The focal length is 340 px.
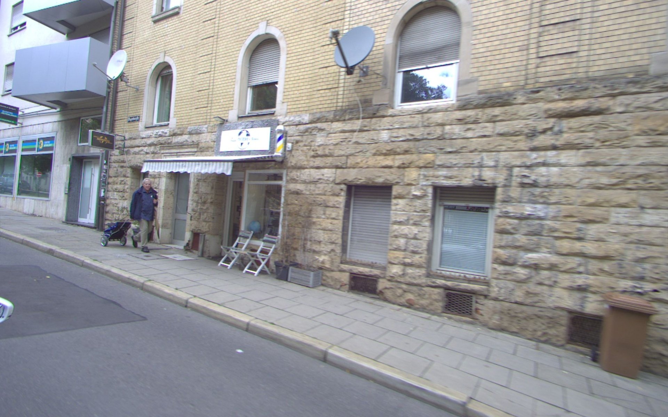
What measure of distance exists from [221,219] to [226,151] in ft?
5.73

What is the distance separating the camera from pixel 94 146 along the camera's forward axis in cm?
1025

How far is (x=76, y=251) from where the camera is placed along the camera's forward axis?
7674 mm

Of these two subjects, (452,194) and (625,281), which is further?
(452,194)

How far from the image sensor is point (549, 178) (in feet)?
16.4

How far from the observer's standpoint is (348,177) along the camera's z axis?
6.72 m

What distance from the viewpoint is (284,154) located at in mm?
7413

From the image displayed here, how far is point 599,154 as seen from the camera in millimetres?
4737

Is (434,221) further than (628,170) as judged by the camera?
Yes

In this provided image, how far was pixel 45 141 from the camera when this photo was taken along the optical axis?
13949 millimetres

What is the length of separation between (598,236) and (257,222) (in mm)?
6784

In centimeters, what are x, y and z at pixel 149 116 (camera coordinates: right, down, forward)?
(-581, -305, 1073)

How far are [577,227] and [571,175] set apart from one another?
713mm

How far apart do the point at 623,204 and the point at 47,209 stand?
1780cm

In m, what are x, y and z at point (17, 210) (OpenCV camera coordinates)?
(-13.88, -0.30, 14.97)

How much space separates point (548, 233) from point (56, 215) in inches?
634

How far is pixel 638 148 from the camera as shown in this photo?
15.0 ft

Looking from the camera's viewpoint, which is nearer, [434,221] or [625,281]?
[625,281]

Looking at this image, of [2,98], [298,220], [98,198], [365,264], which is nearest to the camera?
[365,264]

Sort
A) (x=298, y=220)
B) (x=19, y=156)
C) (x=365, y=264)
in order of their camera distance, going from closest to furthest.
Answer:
(x=365, y=264)
(x=298, y=220)
(x=19, y=156)

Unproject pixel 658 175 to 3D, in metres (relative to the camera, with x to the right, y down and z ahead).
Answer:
(4.15, -0.53, 4.41)

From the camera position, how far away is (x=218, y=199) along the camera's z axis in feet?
29.3

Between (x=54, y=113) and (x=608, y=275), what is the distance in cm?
1795
